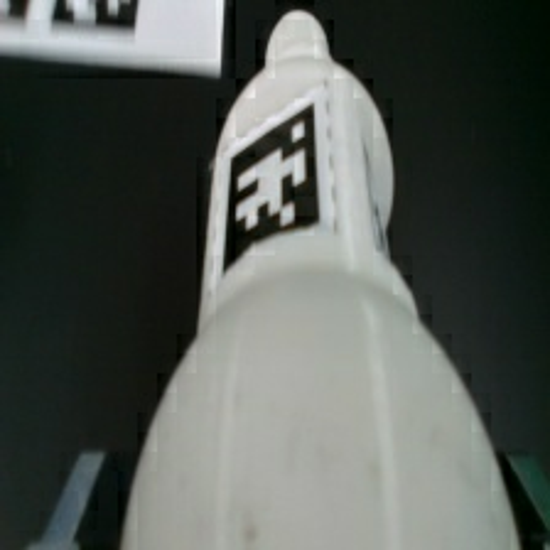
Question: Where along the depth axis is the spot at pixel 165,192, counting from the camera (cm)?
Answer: 19.6 centimetres

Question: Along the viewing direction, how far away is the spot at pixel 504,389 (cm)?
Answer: 18.5 centimetres

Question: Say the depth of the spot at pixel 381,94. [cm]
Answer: 22.1 centimetres

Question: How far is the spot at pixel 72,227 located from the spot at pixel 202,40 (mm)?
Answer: 89 millimetres

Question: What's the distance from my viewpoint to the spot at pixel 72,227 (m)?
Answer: 0.188 metres

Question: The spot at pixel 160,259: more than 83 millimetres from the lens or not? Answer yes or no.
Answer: yes

